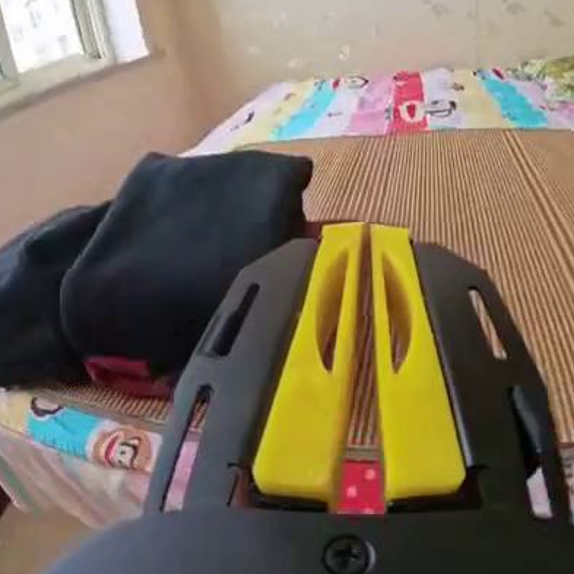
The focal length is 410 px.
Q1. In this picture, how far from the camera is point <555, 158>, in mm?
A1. Approximately 744 millimeters.

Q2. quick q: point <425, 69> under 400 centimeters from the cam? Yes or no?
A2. Yes.

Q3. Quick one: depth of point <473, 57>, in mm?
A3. I'd estimate 1487 millimeters.

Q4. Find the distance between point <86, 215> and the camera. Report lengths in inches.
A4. Somewhere near 20.0 inches.

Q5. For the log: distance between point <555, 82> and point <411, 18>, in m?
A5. approx 0.712 meters

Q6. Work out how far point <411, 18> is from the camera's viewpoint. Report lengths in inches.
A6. 58.5 inches or so.

